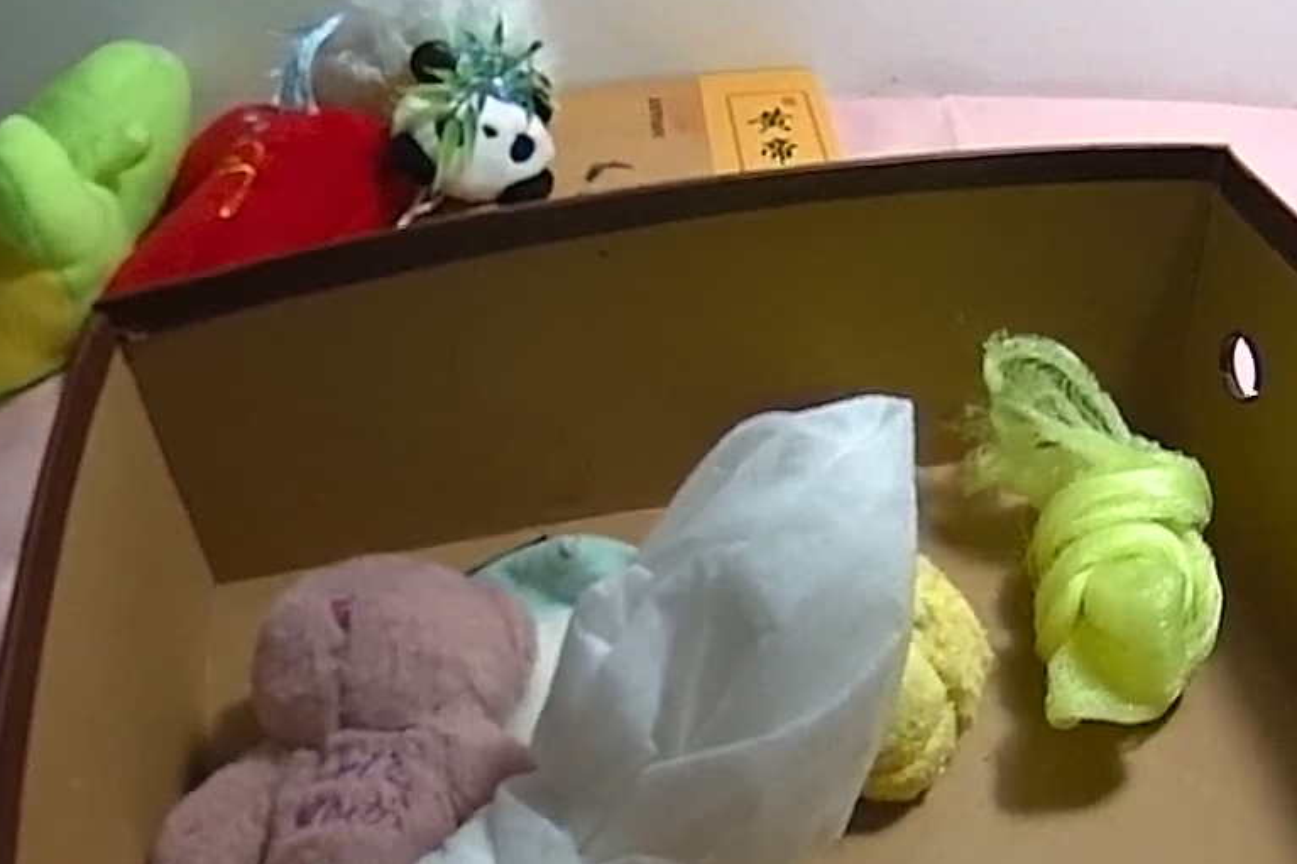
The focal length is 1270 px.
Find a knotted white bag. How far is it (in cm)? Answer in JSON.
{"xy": [705, 678], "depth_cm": 22.5}
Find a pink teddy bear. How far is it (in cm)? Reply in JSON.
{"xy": [350, 746], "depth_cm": 28.4}
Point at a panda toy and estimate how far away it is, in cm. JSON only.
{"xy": [486, 120], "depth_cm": 48.1}
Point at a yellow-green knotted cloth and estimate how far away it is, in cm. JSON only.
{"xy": [1111, 560], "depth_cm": 29.5}
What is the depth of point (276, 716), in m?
0.292
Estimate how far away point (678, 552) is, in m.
0.231
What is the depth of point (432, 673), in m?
0.286
